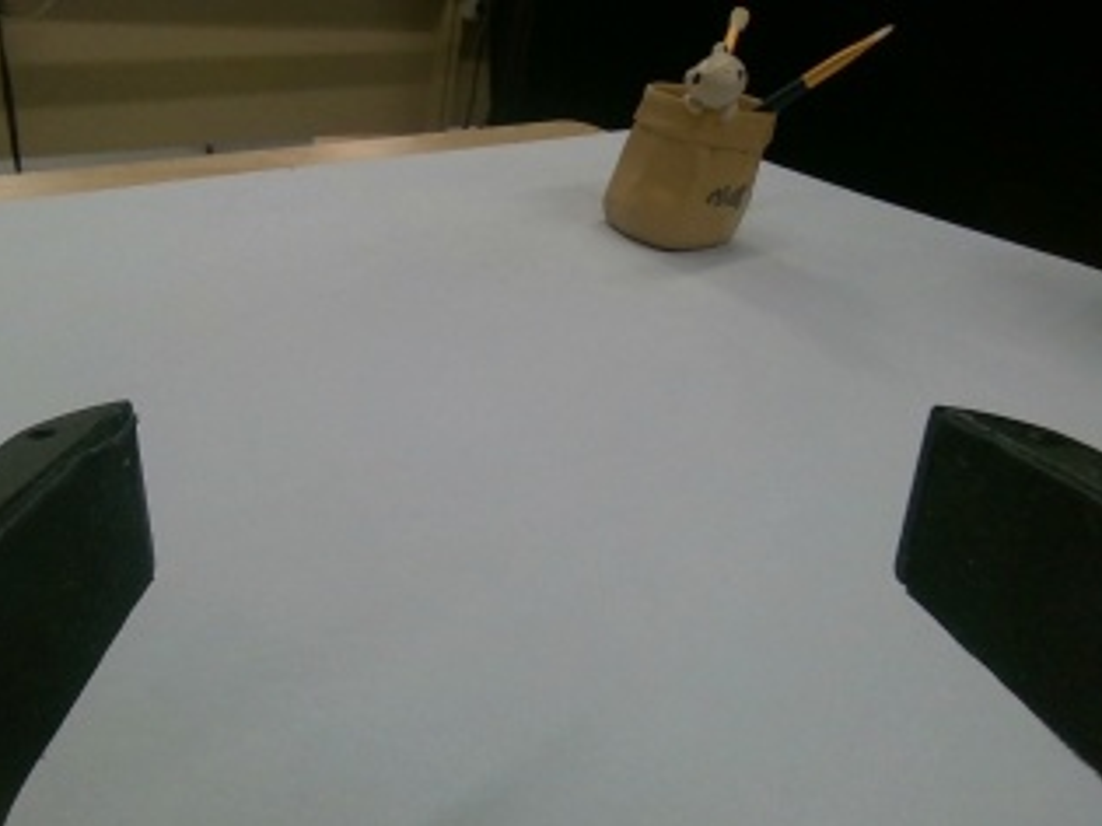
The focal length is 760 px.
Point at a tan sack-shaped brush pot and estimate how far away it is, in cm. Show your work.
Pixel: (676, 194)
Opposite edges: (659, 247), (707, 112)
Size in pixels = sqrt((707 - 659)^2 + (247 - 112)^2) = 143 px
Real size: about 7.3 cm
Distance = focal length * real size / size in pixels = 760 * 7.3 / 143 = 38.8 cm
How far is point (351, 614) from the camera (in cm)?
18.8
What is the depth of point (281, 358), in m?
0.284
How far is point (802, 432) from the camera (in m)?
0.288
